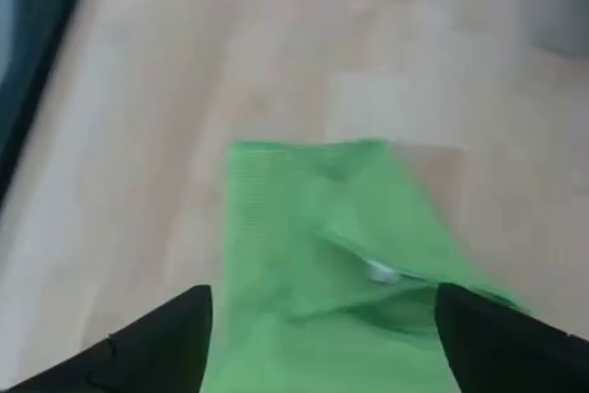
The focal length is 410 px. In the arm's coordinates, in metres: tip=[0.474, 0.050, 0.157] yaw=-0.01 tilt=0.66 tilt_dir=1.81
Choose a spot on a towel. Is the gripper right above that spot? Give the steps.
Towel: pixel (323, 306)
Spot straight below the gripper: (353, 332)
Offset right in the picture ~ -0.017 m
Offset up in the picture ~ 0.016 m
Picture right, in the arm's axes = (cos(yaw), sin(yaw)) = (cos(-0.01), sin(-0.01)) = (1.000, -0.010)
Picture up, in the arm's axes = (-sin(yaw), cos(yaw)) = (0.010, 1.000)
Move = offset right * picture right + offset up * picture up = -0.017 * (1.000, -0.010) + 0.016 * (0.010, 1.000) = (-0.017, 0.016) m
Goal = tip + move = (0.474, 0.050) + (-0.017, 0.016) = (0.457, 0.066) m
Length of the move = sqrt((-0.017)**2 + 0.016**2) = 0.023 m
Lined up (within 0.02 m)? 0.023 >= 0.02, so no
